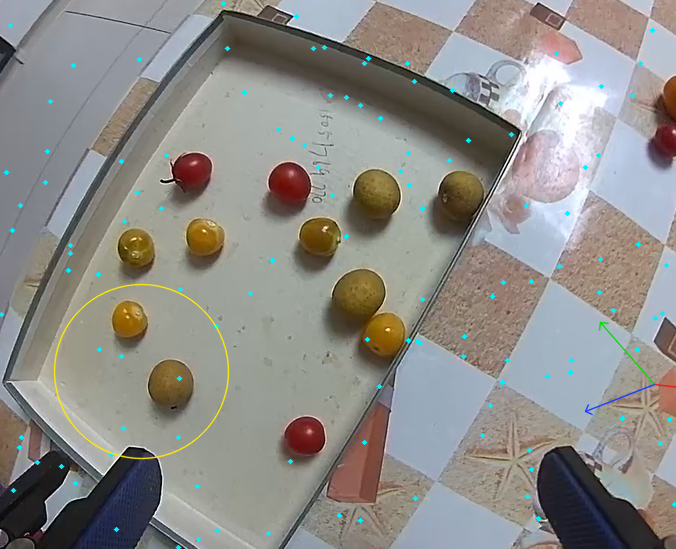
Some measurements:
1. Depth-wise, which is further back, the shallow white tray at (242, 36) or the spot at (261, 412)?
The shallow white tray at (242, 36) is further.
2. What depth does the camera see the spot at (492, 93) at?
Somewhere near 26.8 centimeters.
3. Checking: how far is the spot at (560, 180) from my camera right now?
Around 25.1 centimeters.
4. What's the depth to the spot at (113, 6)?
Estimated at 107.6 centimeters.
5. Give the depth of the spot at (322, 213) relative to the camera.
It's about 25.9 centimeters away.
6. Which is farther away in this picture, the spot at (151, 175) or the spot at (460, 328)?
I'd go with the spot at (151, 175).
